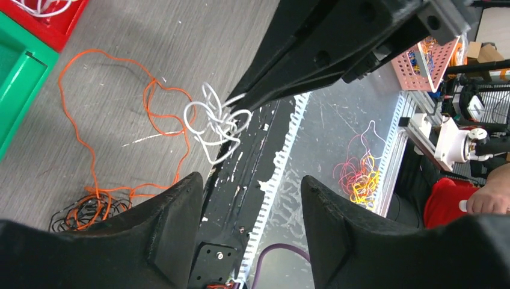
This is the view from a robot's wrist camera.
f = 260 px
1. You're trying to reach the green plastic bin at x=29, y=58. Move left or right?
It's left for the green plastic bin at x=29, y=58.
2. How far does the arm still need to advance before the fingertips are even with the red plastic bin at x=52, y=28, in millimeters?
Approximately 140 millimeters.
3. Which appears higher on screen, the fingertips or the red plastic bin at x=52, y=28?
In the shot, the red plastic bin at x=52, y=28 appears higher than the fingertips.
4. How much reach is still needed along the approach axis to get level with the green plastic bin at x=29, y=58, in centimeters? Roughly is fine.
Around 12 centimeters forward.
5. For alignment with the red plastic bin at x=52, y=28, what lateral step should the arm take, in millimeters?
It comes to 174 millimeters left.
